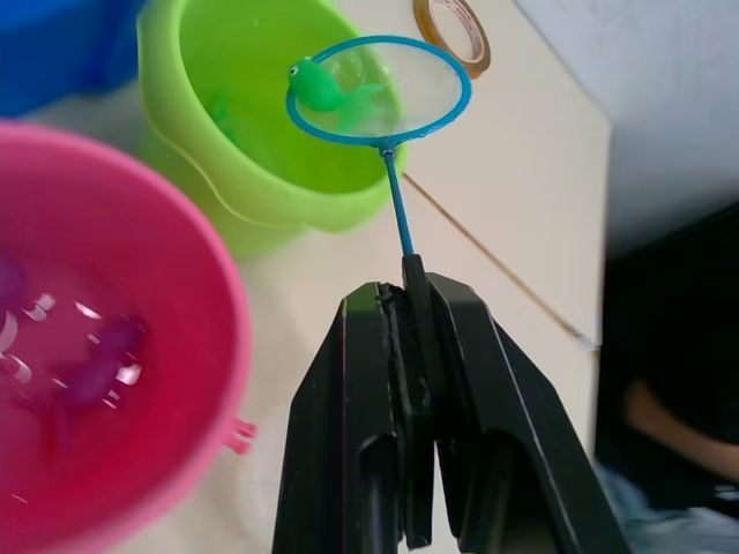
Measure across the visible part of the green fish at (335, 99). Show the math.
Actual span ≈ 3.6 cm
Edges: (288, 82), (374, 113)
Span in pixels = sqrt((374 - 288)^2 + (113 - 82)^2) = 91 px
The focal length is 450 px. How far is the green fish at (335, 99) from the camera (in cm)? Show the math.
Distance = focal length * actual span / span in pixels = 450 * 3.6 / 91 = 17.8 cm
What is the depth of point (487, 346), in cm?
6.6
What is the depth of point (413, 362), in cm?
6.9
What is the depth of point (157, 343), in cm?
17.8
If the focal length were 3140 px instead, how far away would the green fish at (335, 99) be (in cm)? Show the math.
Distance = focal length * actual span / span in pixels = 3140 * 3.6 / 91 = 124.2 cm
